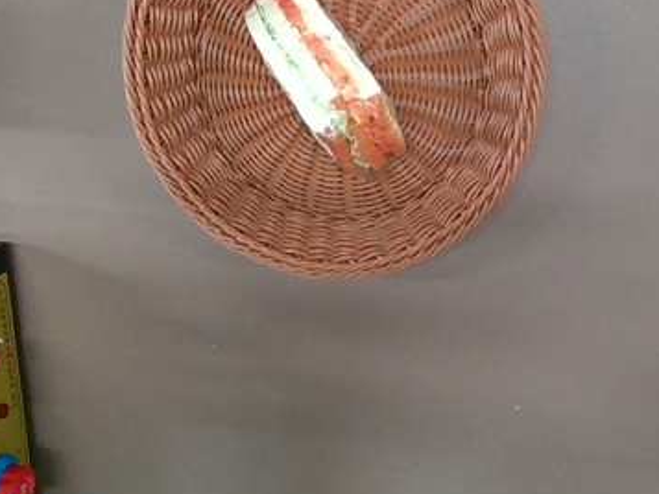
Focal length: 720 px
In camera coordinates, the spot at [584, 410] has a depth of 610 mm.
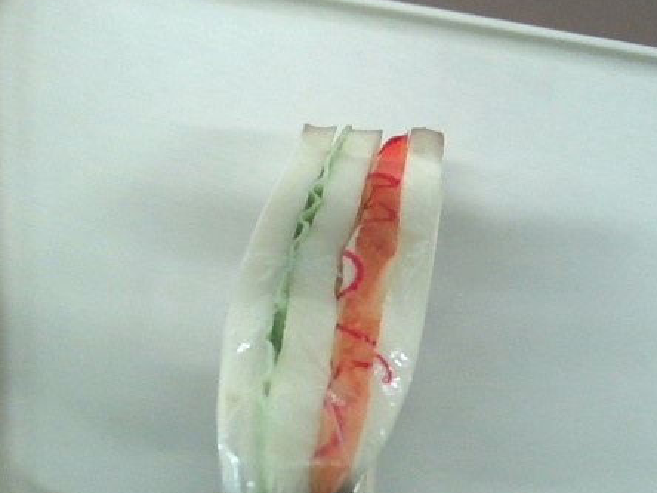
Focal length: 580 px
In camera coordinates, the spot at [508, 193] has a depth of 249 mm.
